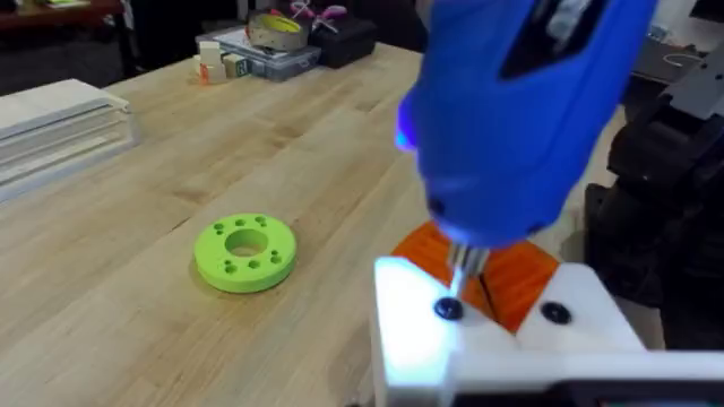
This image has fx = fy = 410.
**Depth of the lime-green disc seen at (246, 251) from the viewer, in cm? Answer in JSON.**
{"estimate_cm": 38.6}

**Tell me which of the spot at (398, 225) and the spot at (482, 265) is more distant from the lens. Answer in JSON.**
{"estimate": "spot at (398, 225)"}

**Depth-wise, which is further back, the spot at (389, 172) or the spot at (54, 249)? Answer in JSON.**
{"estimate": "spot at (389, 172)"}

**The lime-green disc seen at (246, 251) and the spot at (54, 249): distance, in cm? Answer in JSON.**
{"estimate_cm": 16.5}

**What's the range from the camera to the spot at (583, 237), in cm? Answer in JSON.**
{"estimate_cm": 46.8}

